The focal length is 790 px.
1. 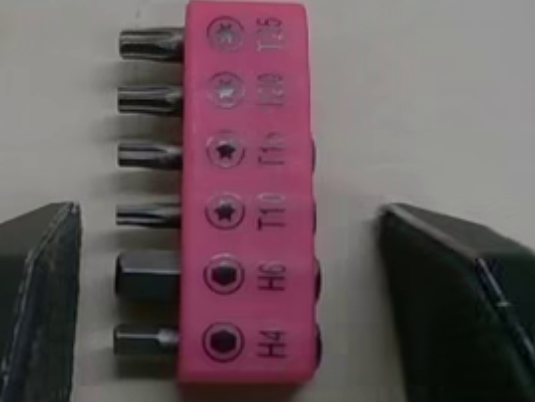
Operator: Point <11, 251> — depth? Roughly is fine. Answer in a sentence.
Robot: From where the picture was taken, point <11, 251> is about 8 centimeters away.
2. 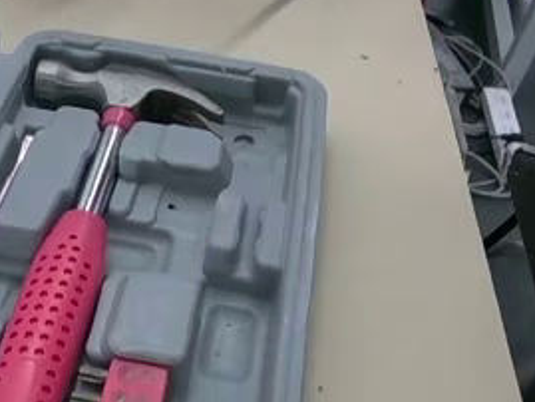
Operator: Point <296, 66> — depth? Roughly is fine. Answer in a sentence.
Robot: In camera coordinates, point <296, 66> has a depth of 34 centimeters.
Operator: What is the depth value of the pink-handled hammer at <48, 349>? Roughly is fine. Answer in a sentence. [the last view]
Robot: The pink-handled hammer at <48, 349> is at a depth of 20 centimeters.
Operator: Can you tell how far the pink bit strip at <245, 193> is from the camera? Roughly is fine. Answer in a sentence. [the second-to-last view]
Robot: Relative to the camera, the pink bit strip at <245, 193> sits at a depth of 9 centimeters.
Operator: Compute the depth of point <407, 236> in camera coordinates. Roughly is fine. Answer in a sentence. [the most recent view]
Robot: Along the camera's viewing axis, point <407, 236> is 27 centimeters out.
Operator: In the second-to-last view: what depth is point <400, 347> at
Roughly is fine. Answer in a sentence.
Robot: The camera sees point <400, 347> at a depth of 10 centimeters.
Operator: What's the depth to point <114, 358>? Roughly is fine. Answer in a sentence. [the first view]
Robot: The z-distance from the camera to point <114, 358> is 9 centimeters.
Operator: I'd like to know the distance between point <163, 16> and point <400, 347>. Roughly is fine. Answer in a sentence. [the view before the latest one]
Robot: Point <163, 16> and point <400, 347> are 5 centimeters apart.
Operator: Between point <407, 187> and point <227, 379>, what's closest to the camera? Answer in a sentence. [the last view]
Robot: Measured from the camera, the closer of point <407, 187> and point <227, 379> is point <227, 379>.
